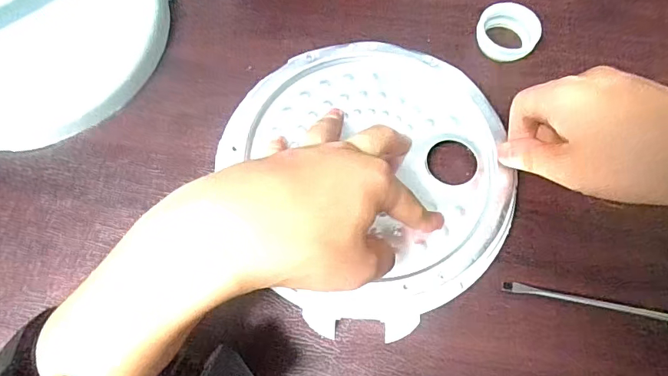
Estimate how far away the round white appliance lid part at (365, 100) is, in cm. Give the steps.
Opposite edges: (214, 168), (512, 170)
Physical size ≈ 20.2 cm
Size in the image = √((512 − 214)² + (170 − 168)²) = 298 px
Focal length ≈ 450 px
Depth = focal length × physical size / size in the image = 450 × 20.2 / 298 = 30.5 cm
